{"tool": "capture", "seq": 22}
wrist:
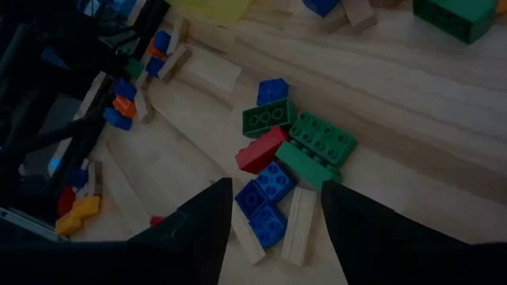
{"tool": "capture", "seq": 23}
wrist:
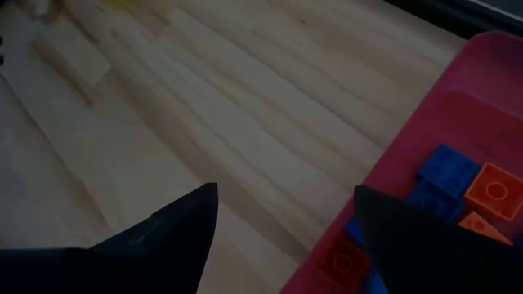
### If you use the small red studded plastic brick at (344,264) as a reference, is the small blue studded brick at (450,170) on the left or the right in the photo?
Right.

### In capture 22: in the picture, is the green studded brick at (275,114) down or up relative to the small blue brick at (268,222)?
Up.

